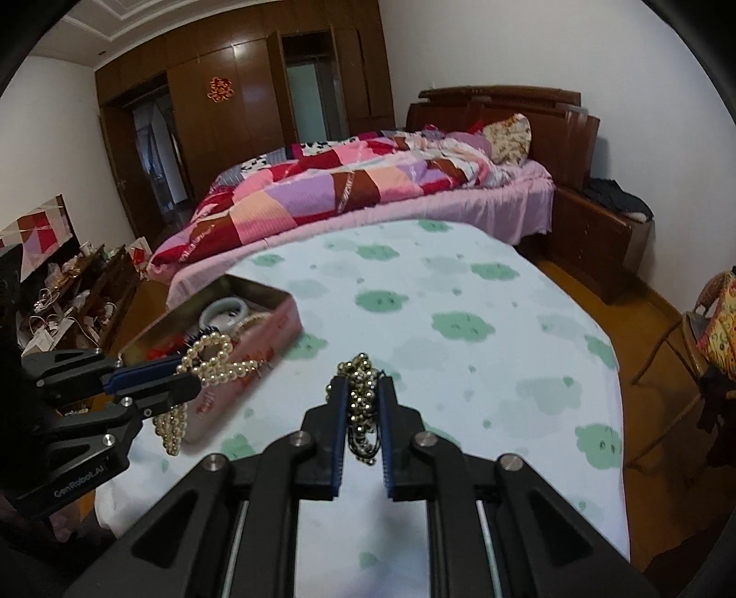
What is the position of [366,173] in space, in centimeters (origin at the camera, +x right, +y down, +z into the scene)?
(3.1, -57.9, 106.3)

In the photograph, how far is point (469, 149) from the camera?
4.003ft

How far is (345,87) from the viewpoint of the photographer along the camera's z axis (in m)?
2.506

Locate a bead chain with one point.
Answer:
[359, 391]

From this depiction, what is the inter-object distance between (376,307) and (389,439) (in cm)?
26.8

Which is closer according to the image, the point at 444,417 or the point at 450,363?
the point at 444,417

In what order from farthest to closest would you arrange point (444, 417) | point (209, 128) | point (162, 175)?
point (162, 175) → point (209, 128) → point (444, 417)

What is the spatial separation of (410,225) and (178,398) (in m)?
0.462

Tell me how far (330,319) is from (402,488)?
0.282 metres

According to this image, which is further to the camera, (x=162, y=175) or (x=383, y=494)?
(x=162, y=175)

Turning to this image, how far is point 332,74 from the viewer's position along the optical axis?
8.002ft

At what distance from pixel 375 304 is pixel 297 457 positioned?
28.4 cm

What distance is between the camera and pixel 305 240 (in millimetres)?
511

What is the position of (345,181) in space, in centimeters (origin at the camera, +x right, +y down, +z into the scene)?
(-5.4, -51.1, 100.8)

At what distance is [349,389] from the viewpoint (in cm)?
11.5

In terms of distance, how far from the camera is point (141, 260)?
2.232m

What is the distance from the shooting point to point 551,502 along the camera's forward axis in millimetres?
47

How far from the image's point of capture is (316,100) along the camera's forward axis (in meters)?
3.124
